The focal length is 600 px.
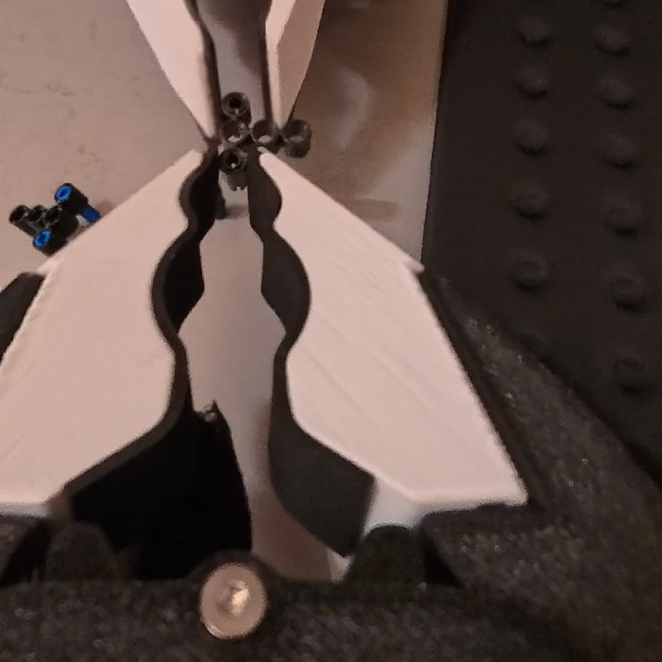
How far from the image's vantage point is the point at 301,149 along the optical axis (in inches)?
6.09

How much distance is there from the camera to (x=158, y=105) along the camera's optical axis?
199 millimetres

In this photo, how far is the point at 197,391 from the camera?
173 millimetres

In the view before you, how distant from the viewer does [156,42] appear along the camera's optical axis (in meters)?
0.138

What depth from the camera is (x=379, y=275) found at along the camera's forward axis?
0.317 feet

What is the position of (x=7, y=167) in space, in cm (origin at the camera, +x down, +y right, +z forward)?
(-5.7, -11.3, 18.7)

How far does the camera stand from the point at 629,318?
6.60 inches

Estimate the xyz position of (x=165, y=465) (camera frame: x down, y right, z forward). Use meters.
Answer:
(0.015, -0.020, 0.073)

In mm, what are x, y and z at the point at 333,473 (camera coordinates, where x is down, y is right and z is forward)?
(15, -1, 75)

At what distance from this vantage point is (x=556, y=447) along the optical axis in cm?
7.7

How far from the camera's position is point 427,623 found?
0.190 feet

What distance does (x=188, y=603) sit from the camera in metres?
0.056
